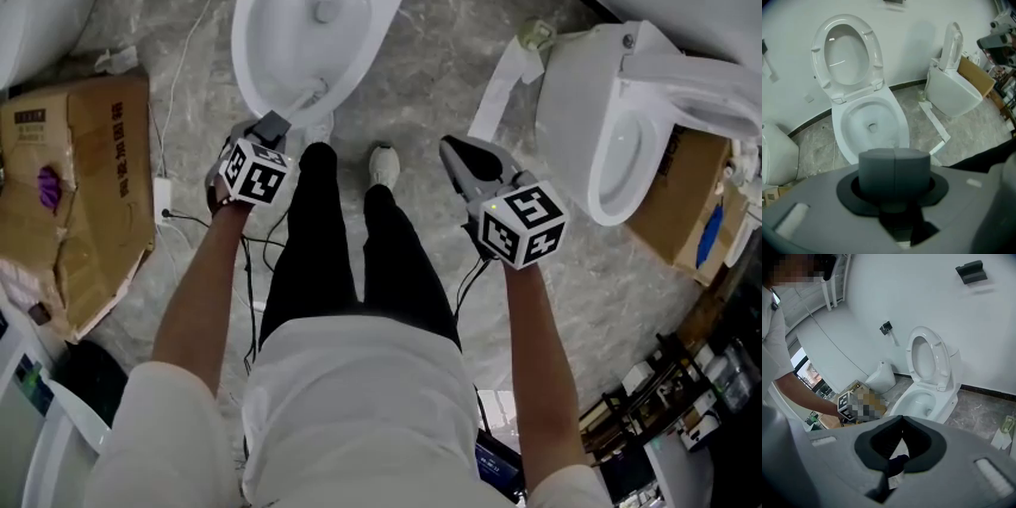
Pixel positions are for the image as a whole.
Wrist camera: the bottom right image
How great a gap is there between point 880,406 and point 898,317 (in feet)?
4.046

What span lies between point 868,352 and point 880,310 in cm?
115.3

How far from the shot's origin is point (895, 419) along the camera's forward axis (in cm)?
9.3

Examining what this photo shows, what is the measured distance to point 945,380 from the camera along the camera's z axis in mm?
372

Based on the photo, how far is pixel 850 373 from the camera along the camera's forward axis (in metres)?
1.828

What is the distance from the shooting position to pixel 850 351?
68.12 inches

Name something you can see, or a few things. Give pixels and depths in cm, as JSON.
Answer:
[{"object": "bowl", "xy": [922, 401], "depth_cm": 64.0}]

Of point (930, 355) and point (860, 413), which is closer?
point (860, 413)

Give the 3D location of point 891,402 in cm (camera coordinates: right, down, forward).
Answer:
(3.3, 38.2, 127.5)

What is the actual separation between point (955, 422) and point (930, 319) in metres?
0.969

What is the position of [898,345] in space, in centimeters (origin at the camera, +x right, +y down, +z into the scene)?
(13.8, -55.8, 108.3)

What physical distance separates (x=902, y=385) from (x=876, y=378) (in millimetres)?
528

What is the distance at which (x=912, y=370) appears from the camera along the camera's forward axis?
59.2cm

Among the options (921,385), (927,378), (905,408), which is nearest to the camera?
(927,378)

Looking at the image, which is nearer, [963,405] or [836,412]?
[836,412]

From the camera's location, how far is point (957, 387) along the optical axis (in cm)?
39.3

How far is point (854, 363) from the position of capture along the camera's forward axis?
1.827 meters

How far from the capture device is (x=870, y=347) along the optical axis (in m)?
1.890
